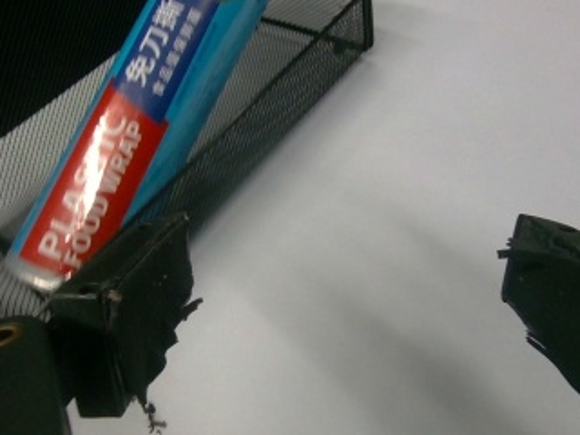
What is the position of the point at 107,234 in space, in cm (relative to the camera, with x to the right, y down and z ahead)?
(-9.5, 0.9, 21.0)

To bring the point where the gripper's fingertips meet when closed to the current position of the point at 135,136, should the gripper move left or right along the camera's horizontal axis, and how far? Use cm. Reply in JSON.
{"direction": "left", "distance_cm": 9.6}

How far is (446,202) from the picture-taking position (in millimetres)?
239

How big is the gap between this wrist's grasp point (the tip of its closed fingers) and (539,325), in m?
0.052

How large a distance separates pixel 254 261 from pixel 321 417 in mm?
99

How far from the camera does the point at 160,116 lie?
21.6cm

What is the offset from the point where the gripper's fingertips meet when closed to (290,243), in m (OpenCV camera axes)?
(-0.013, 0.010, 0.140)

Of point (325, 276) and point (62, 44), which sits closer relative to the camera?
point (325, 276)

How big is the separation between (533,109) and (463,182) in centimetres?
7.7

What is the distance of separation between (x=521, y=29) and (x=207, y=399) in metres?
0.345

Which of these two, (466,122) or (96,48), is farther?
(96,48)

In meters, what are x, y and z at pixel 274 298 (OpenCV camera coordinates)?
(-0.009, 0.048, 0.236)

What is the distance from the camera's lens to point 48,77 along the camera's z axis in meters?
0.357

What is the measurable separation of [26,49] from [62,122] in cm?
6.6

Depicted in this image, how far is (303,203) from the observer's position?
0.265 m

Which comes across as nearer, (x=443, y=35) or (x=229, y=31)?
(x=229, y=31)

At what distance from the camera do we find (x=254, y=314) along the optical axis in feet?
0.766

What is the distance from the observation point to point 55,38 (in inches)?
13.33

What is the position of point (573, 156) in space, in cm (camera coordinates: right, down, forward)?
(17.5, -3.7, 23.3)

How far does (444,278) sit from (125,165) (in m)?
0.183

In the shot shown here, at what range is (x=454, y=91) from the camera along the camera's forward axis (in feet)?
0.932

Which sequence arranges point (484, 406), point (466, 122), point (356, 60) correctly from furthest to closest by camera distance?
point (356, 60) → point (466, 122) → point (484, 406)

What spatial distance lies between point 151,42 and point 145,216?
0.306 feet

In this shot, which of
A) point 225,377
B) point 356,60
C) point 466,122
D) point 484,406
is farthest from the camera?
point 356,60

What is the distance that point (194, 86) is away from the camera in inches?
8.78

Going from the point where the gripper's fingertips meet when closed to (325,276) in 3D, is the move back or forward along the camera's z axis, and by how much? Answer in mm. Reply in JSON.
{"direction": "forward", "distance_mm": 122}

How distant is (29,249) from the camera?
20.5cm
